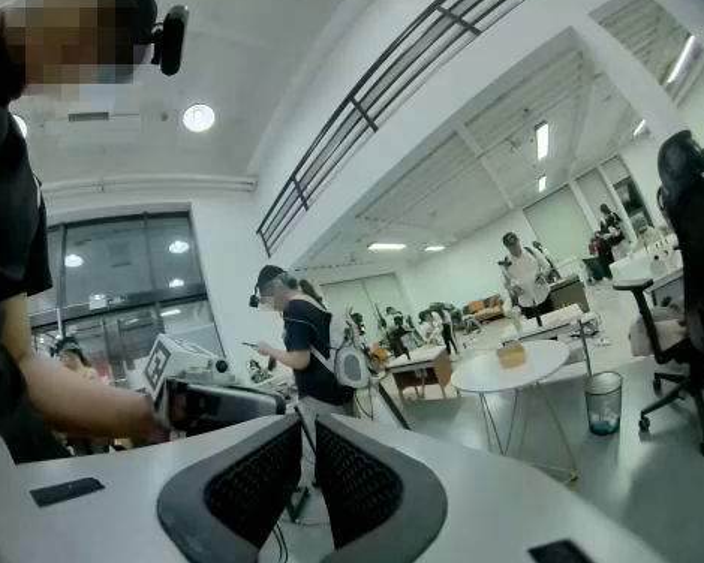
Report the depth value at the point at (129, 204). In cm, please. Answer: Roughly 280 centimeters from the viewpoint.
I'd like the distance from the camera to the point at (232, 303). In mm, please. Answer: It's roughly 3629 millimeters from the lens.
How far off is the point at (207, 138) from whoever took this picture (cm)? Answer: Approximately 337 centimeters.
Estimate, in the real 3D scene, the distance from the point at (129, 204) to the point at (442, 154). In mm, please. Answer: Close to 5045 millimeters.
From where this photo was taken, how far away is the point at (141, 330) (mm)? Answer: 2590 millimeters, roughly.
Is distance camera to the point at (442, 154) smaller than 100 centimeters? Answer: no
